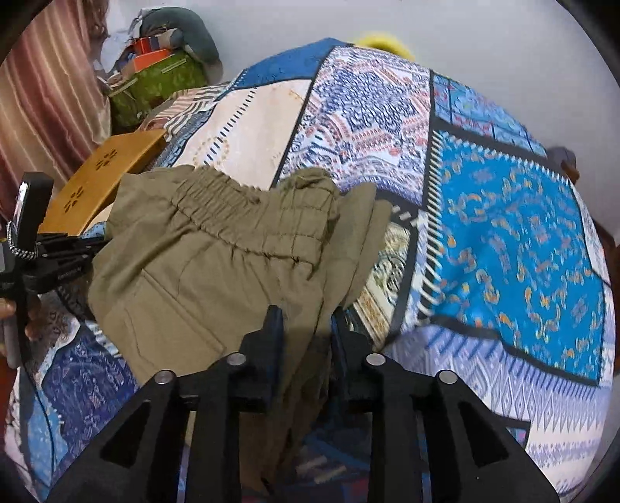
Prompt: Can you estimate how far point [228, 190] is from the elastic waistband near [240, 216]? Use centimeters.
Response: 3.4 cm

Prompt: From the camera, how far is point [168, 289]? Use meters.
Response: 0.159 m

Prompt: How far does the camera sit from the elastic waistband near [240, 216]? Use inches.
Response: 7.4 in

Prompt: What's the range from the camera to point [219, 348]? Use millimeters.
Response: 131 mm

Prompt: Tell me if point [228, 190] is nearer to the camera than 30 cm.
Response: Yes

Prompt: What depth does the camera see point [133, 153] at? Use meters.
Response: 0.410 m

